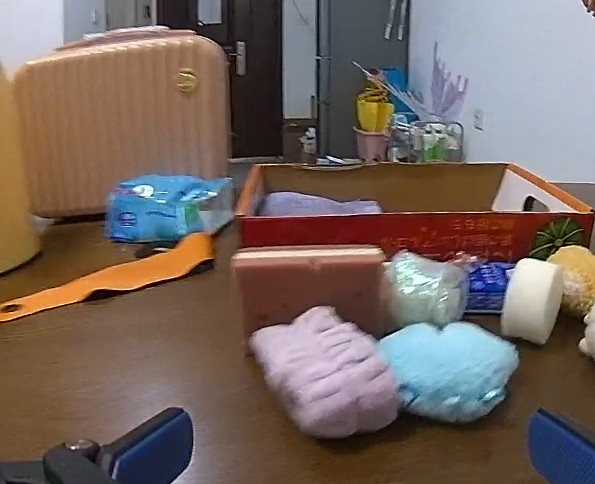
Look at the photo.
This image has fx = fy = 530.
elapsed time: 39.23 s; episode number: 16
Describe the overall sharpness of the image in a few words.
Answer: Somewhat soft and slightly blurry
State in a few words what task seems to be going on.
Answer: Picking up or sorting tabletop items
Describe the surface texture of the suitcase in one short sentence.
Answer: The suitcase has vertical ridges running down its shell.
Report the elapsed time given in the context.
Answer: 39.23 s
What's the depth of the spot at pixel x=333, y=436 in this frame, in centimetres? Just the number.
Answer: 26.3
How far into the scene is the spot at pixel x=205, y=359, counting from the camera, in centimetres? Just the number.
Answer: 36.1
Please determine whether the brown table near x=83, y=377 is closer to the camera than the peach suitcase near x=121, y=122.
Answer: yep
